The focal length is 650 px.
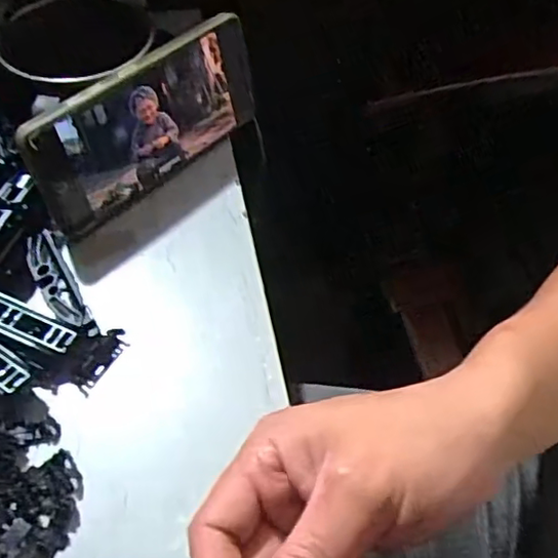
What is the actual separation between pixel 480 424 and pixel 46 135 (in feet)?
0.866

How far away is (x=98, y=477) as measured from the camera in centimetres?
31.5

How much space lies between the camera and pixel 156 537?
1.000 ft

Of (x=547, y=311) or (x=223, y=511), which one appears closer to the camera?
(x=223, y=511)

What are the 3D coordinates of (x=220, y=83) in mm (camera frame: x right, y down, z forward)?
(-39, -129, 430)

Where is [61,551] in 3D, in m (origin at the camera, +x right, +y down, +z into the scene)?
(-0.096, 0.121, 0.293)

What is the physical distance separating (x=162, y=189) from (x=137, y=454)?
17.6 centimetres

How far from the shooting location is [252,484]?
0.255m

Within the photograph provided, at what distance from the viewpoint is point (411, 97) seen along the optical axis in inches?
21.54

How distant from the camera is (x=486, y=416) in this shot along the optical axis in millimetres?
262

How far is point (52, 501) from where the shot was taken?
0.996 ft

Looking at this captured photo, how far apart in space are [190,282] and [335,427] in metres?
0.160

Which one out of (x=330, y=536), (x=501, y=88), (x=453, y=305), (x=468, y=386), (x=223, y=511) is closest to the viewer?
(x=330, y=536)

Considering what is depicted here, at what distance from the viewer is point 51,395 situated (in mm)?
336

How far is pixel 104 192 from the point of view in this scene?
39.6 cm

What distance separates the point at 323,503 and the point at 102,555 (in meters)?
0.120

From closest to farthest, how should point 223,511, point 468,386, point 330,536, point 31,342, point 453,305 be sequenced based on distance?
point 330,536 < point 223,511 < point 468,386 < point 31,342 < point 453,305

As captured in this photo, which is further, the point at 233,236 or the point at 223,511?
the point at 233,236

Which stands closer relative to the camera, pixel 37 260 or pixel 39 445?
pixel 39 445

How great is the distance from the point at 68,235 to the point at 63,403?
110 mm

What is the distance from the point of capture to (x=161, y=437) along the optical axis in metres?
0.330

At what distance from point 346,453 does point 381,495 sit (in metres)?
0.019

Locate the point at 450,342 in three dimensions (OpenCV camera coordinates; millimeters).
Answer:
(181, 66, 683)
